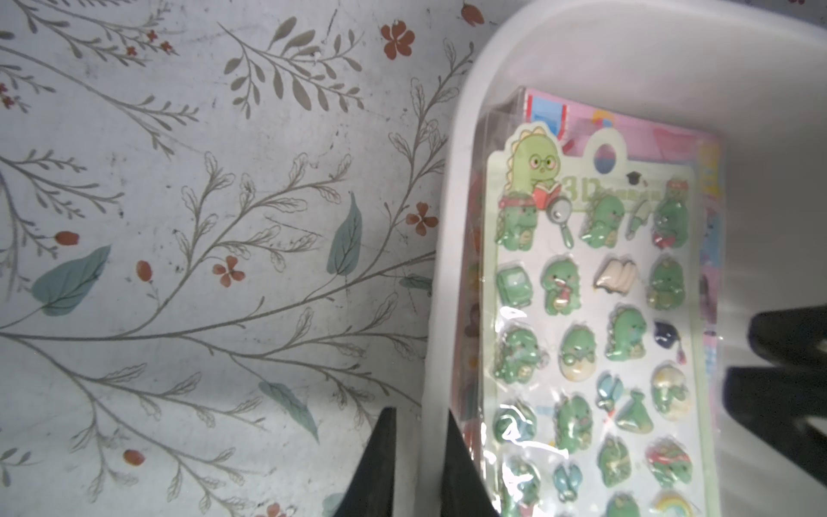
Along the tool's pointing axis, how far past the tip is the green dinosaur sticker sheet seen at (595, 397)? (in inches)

0.4in

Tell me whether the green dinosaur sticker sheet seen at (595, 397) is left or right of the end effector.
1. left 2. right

2

